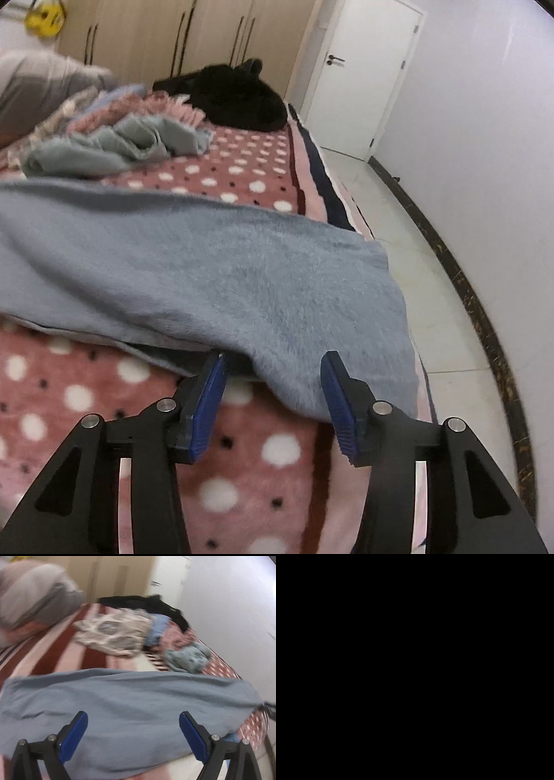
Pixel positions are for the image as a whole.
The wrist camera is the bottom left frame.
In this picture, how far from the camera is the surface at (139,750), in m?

0.141

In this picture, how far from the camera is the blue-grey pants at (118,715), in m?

0.189

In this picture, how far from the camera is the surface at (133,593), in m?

1.725

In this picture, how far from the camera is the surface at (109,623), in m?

0.445

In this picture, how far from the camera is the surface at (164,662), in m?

0.374

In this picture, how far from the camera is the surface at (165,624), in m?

0.446

